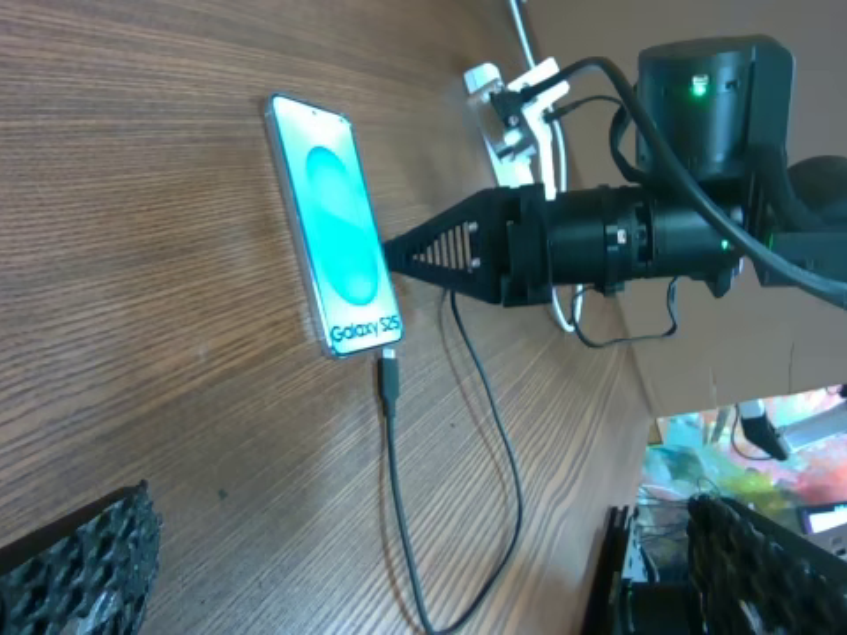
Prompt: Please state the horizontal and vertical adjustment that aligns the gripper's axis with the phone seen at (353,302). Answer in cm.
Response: Move the gripper 4.5cm left and 6.0cm down.

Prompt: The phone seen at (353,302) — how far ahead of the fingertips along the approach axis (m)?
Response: 0.220m in the pointing direction.

